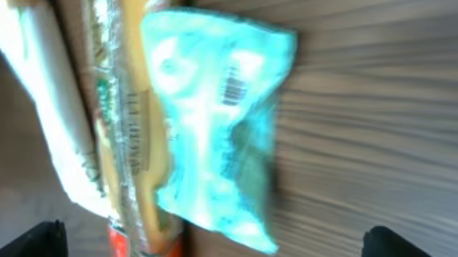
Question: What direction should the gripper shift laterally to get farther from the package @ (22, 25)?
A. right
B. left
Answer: A

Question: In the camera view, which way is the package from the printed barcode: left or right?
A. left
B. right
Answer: A

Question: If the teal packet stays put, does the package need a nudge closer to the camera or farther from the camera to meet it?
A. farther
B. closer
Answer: B

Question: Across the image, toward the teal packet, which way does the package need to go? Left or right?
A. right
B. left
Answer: A

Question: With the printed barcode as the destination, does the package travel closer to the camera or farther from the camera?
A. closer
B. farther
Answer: A

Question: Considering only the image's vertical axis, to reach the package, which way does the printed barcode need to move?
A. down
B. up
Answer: B

